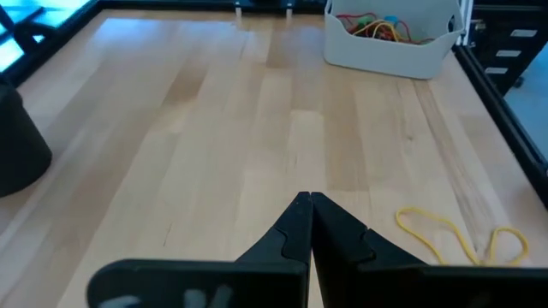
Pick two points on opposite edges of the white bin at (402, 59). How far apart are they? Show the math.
Actual size ~ 18.0 cm
Opposite edges: (325, 39), (455, 39)
Size in the image = 455 - 325 = 130 px
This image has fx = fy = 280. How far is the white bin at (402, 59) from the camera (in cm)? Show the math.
Distance = focal length * actual size / size in the image = 280 * 18.0 / 130 = 38.8 cm
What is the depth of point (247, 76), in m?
0.444
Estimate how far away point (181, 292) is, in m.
0.036
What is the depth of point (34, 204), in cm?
29.9
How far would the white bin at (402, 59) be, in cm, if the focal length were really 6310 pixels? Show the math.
Distance = focal length * actual size / size in the image = 6310 * 18.0 / 130 = 873.7 cm
